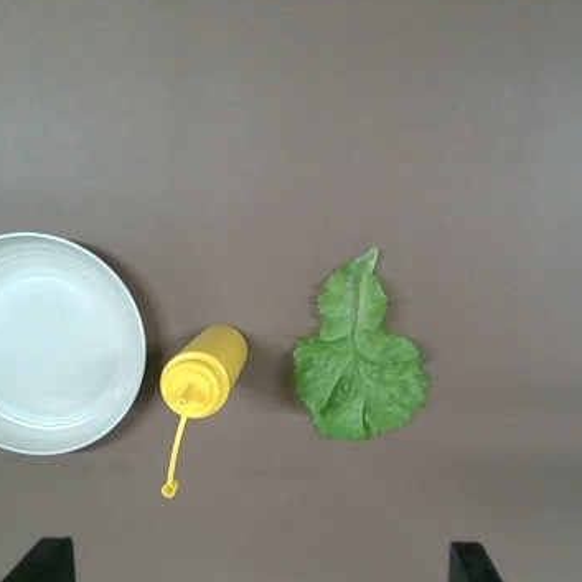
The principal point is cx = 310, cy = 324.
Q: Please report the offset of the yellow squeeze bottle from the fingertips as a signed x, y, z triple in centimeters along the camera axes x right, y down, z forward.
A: -6.4, -2.2, 26.3
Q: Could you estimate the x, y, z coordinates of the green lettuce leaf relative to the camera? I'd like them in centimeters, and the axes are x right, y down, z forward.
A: 4.6, 4.9, 56.5
